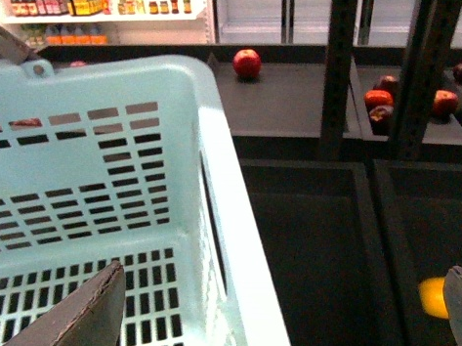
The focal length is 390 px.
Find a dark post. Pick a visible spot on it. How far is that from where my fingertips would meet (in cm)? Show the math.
Where the fingertips would meet: pixel (283, 278), depth ≈ 10.0 cm
Dark post: pixel (340, 50), depth ≈ 71.6 cm
Ahead = object depth - fingertip depth = 71.6 - 10.0 = 61.6 cm
Right of the fingertips ≈ 15.4 cm
Down from the fingertips ≈ -28.3 cm
Straight-line distance = √(ahead² + right² + down²) = √(61.6² + 15.4² + (-28.3)²) = 69.5 cm
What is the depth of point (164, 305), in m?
0.378
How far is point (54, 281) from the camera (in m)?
0.377
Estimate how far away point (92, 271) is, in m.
0.390
